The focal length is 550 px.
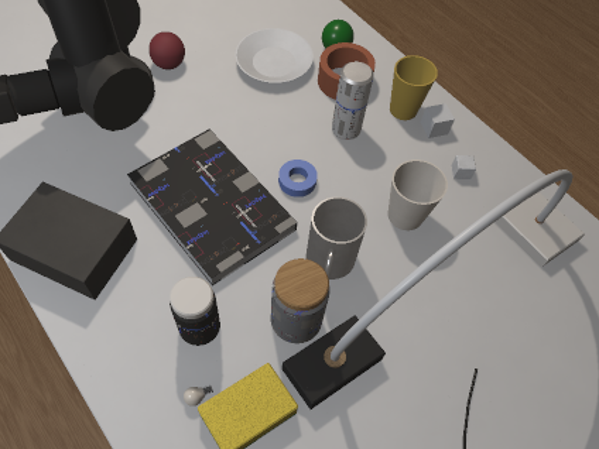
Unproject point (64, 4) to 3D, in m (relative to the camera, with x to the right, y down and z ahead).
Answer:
(-0.320, -0.297, 0.754)

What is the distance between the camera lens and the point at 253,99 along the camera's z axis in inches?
40.64

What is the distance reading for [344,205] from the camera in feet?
2.631

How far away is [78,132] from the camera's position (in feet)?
3.171

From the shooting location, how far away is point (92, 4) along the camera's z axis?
770mm

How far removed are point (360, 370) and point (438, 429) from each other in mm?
131

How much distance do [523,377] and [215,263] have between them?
47.3cm

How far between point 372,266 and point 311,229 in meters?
0.139

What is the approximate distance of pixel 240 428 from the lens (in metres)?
0.677

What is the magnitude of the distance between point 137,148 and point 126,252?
211 mm

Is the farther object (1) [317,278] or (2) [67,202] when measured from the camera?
(2) [67,202]

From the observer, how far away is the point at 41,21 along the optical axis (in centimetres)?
111.3

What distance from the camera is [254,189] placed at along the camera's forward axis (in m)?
0.892

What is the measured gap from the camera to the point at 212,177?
0.900 metres

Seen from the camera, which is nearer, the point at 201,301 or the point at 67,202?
the point at 201,301

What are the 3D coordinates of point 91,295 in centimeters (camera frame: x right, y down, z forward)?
(-30.6, 10.5, 78.5)
